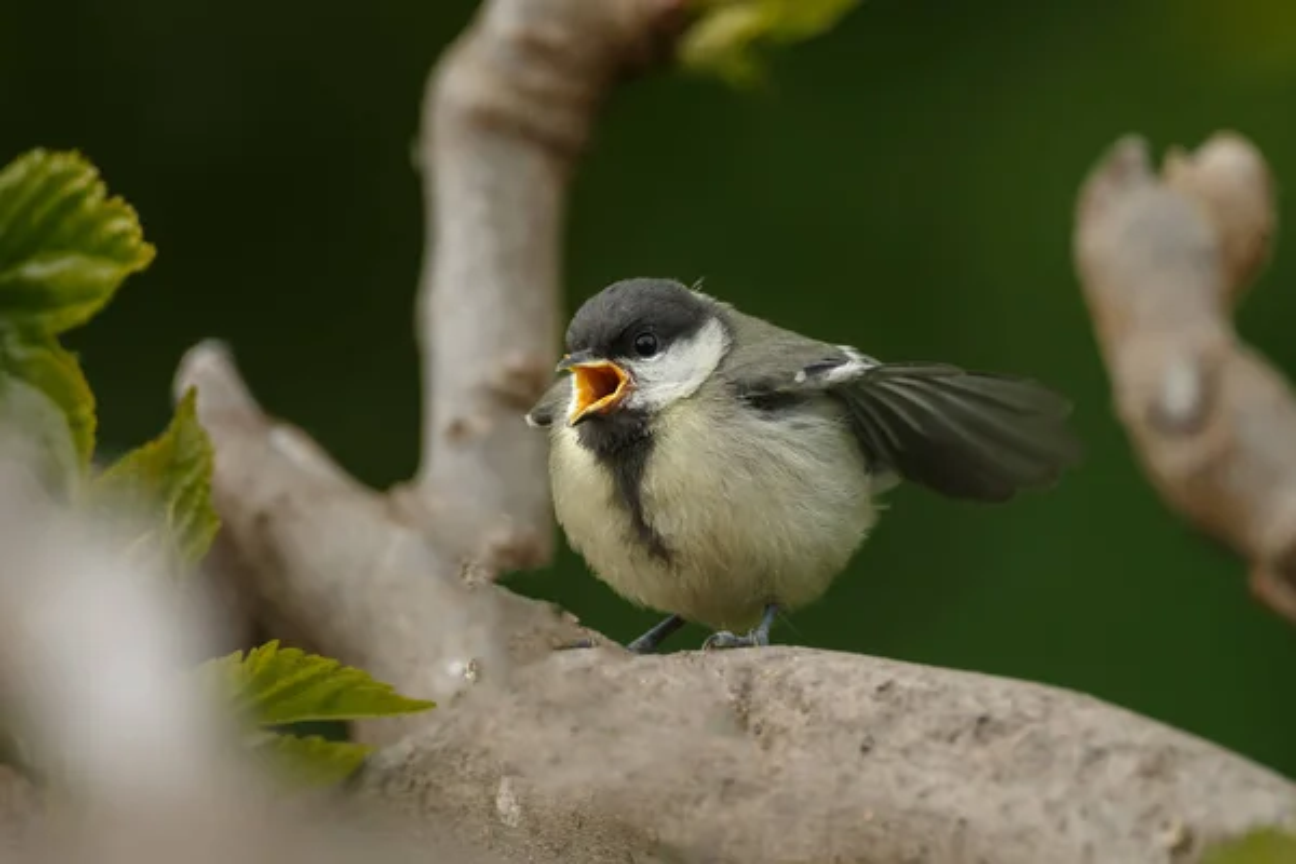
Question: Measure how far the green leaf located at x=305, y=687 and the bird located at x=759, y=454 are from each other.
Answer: 11.4 centimeters

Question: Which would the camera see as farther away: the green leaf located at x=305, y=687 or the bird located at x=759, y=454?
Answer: the bird

